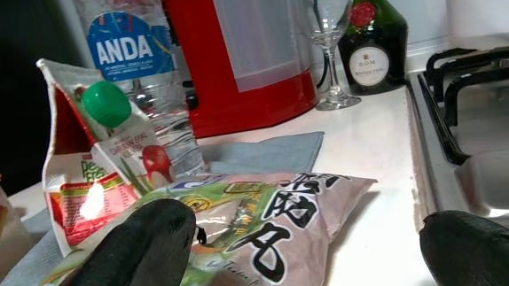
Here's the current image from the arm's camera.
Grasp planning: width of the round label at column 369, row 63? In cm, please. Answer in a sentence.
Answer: A gripper closing on the round label at column 369, row 63 needs an opening of about 5.3 cm.
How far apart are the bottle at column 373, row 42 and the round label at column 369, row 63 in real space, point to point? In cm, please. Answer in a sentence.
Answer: The estimated distance from the round label at column 369, row 63 to the bottle at column 373, row 42 is 2.7 cm.
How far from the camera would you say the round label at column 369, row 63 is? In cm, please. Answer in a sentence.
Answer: Along the camera's viewing axis, the round label at column 369, row 63 is 48.3 cm out.
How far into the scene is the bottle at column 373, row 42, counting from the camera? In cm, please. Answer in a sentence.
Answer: Along the camera's viewing axis, the bottle at column 373, row 42 is 47.1 cm out.
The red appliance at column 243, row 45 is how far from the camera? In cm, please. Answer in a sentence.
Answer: The range from the camera to the red appliance at column 243, row 45 is 43.5 cm.
